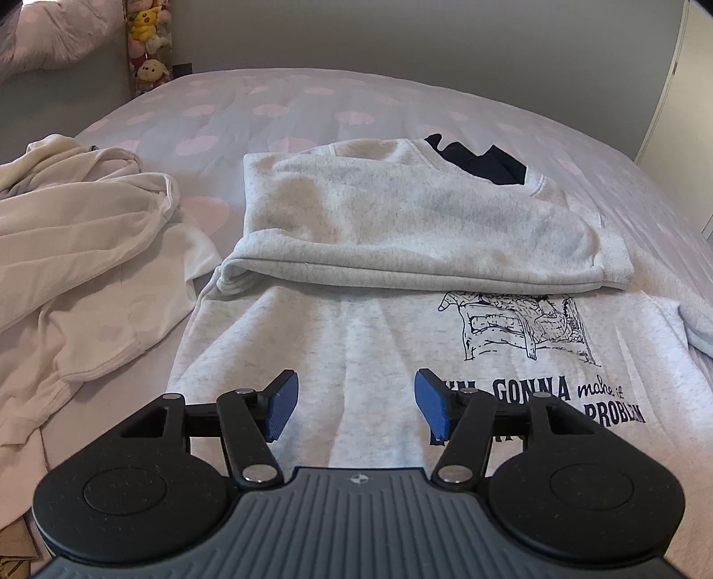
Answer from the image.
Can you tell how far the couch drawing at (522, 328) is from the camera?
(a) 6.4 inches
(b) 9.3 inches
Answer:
(b) 9.3 inches
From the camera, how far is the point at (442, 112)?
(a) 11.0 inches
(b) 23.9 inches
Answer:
(b) 23.9 inches
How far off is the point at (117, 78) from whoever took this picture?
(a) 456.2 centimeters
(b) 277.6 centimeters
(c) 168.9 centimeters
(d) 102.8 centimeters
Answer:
(d) 102.8 centimeters
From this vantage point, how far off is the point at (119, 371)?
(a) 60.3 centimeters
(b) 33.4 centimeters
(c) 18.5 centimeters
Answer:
(c) 18.5 centimeters
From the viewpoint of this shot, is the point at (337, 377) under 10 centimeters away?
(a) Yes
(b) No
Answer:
(b) No
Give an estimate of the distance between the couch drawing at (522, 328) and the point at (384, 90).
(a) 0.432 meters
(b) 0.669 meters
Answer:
(b) 0.669 meters
